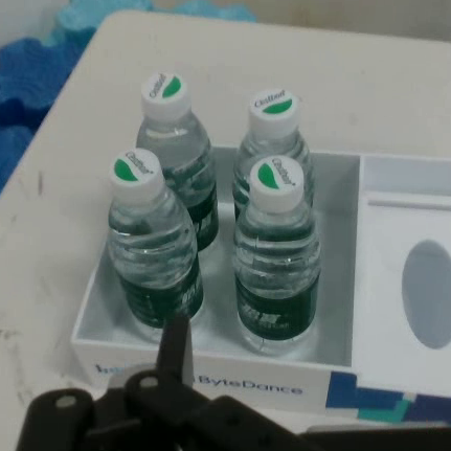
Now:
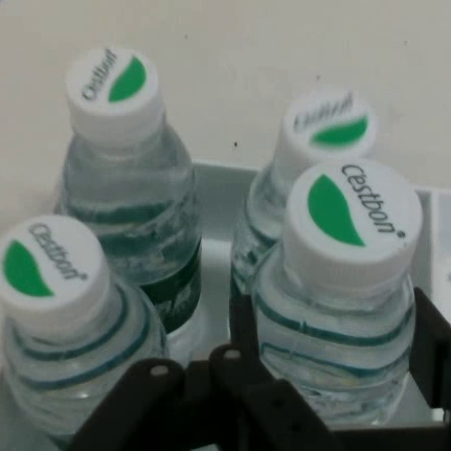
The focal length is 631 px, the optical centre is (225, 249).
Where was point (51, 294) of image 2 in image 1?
[136, 179]
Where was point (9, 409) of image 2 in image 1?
[104, 290]
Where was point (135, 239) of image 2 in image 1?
[177, 174]
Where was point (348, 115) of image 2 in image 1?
[282, 99]
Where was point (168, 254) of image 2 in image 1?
[196, 187]
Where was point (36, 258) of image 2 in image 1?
[129, 165]
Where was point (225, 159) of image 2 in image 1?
hidden
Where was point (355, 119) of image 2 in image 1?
[285, 101]
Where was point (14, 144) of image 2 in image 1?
[94, 152]
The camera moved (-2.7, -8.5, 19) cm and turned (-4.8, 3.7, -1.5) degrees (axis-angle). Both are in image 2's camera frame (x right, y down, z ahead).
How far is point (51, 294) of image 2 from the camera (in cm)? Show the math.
Match in image 1: (136, 179)
Lens distortion: small
With the camera's turn undone = (136, 179) rotated by (4.8, -3.7, 1.5) degrees = (95, 121)
Parallax in y = 121 - 294 = -173 px
Pixels from centre = 121 - 249 = -128 px
Depth = (focal length * move down - pixels from centre * move ahead) / parallax = (631 * (-8.5) - (-128) * 19) / (-173) = (-5363.5 - (-2432)) / (-173) = -2931.5 / (-173) = 16.9 cm
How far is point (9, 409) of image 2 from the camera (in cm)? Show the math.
Match in image 1: (104, 290)
Lens distortion: small
With the camera's turn undone = (104, 290) rotated by (4.8, -3.7, 1.5) degrees = (61, 234)
Parallax in y = 234 - 409 = -175 px
Pixels from centre = 234 - 249 = -15 px
Depth = (focal length * move down - pixels from centre * move ahead) / parallax = (631 * (-8.5) - (-15) * 19) / (-175) = (-5363.5 - (-285)) / (-175) = -5078.5 / (-175) = 29.0 cm
